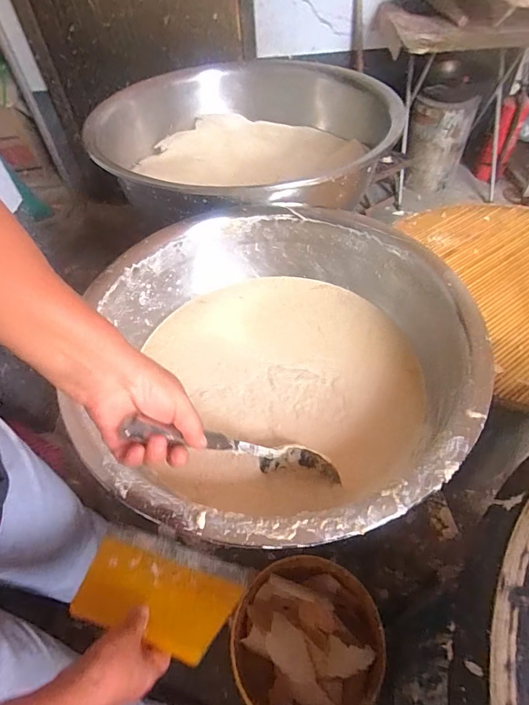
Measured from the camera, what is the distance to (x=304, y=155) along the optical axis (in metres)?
1.07

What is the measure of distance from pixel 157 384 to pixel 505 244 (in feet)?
2.78

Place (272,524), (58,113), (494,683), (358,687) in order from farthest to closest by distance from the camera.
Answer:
(58,113) → (358,687) → (272,524) → (494,683)

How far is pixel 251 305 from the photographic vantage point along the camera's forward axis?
745 mm

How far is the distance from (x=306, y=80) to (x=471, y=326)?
884 millimetres

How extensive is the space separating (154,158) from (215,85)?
10.46 inches

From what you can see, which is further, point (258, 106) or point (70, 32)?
point (70, 32)

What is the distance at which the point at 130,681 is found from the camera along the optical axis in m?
0.35

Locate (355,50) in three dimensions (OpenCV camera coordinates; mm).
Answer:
(407, -1353, 1802)

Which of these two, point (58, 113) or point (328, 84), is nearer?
point (328, 84)

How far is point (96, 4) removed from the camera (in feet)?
4.94

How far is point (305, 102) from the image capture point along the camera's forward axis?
108.2 cm

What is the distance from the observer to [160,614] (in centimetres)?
44.1

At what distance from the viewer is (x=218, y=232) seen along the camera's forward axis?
722 mm

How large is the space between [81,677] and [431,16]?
84.62 inches

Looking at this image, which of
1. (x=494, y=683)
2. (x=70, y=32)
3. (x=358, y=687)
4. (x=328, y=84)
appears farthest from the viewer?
(x=70, y=32)

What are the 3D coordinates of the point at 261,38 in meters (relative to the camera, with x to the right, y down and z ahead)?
(-0.015, -1.539, 1.970)

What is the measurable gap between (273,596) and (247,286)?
600 mm

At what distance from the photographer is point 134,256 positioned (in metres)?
0.65

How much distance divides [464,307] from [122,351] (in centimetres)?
45.9

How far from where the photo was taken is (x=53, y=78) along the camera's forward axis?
5.625ft

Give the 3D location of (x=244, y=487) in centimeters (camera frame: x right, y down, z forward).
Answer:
(-2.7, 18.2, 54.3)
